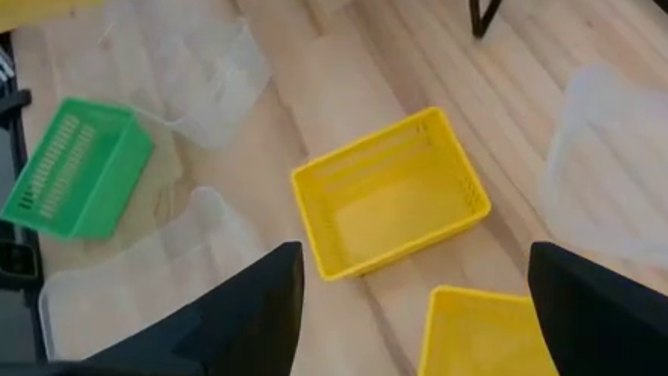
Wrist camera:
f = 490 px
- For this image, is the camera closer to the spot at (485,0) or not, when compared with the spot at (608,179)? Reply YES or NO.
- NO
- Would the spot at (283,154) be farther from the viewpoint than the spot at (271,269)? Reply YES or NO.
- YES
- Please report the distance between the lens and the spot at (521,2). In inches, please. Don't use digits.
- twenty inches
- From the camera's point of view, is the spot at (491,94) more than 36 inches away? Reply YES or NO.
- NO
